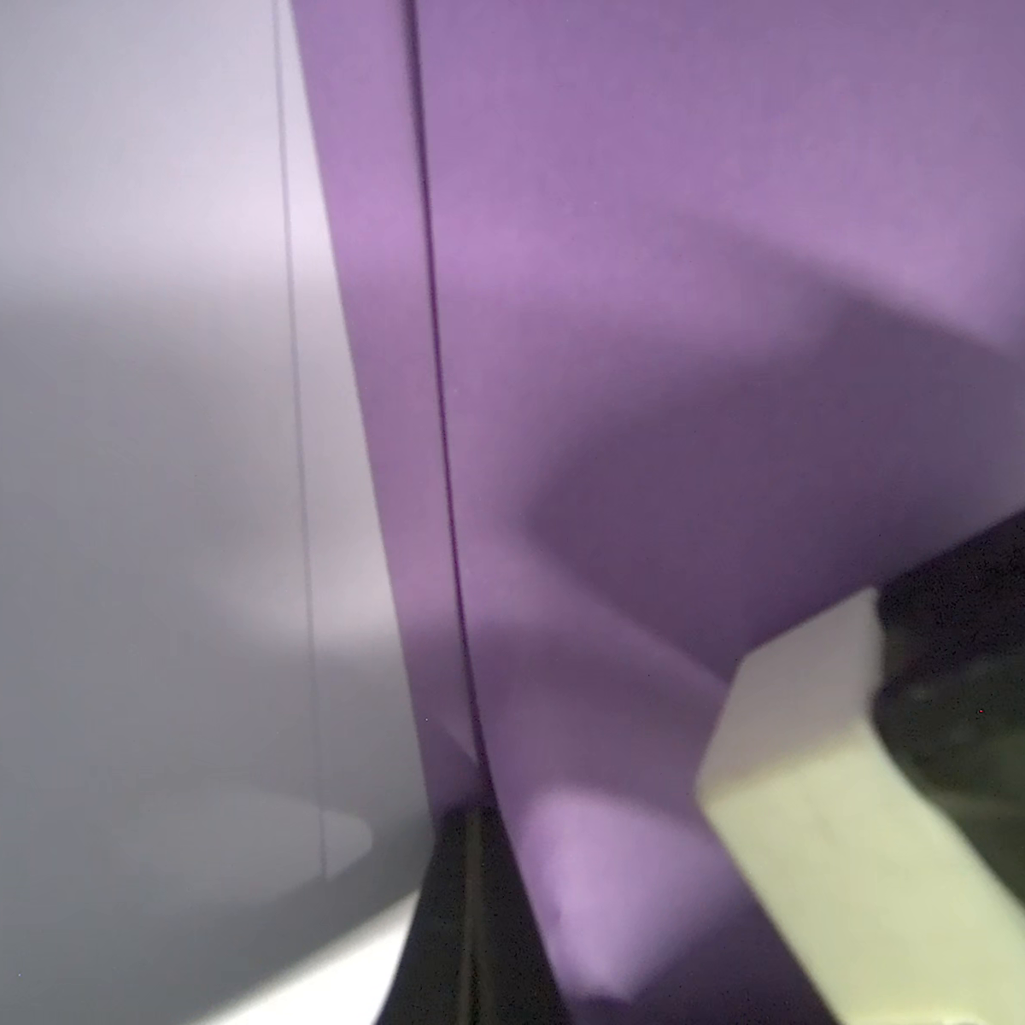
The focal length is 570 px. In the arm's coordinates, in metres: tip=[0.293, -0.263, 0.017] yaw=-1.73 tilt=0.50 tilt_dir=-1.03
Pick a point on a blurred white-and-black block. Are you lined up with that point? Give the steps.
Blurred white-and-black block: at (889, 798)
Going straight down, the gripper lands at: (457, 821)
Gap right in the picture ≈ 0.020 m
Gap up in the picture ≈ 0.033 m
Picture right, in the arm's axes = (cos(yaw), sin(yaw)) = (cos(-1.73), sin(-1.73)) = (-0.159, -0.987)
Picture up, in the arm's axes = (-sin(yaw), cos(yaw)) = (0.987, -0.159)
Move = gap right × picture right + gap up × picture up = 0.020 × (-0.159, -0.987) + 0.033 × (0.987, -0.159) = (0.029, -0.025) m
Goal = tip + move = (0.293, -0.263) + (0.029, -0.025) = (0.322, -0.288) m
Length of the move = √(0.029² + (-0.025)²) = 0.038 m
Lined up (within 0.02 m)? 0.038 ≥ 0.02, so no
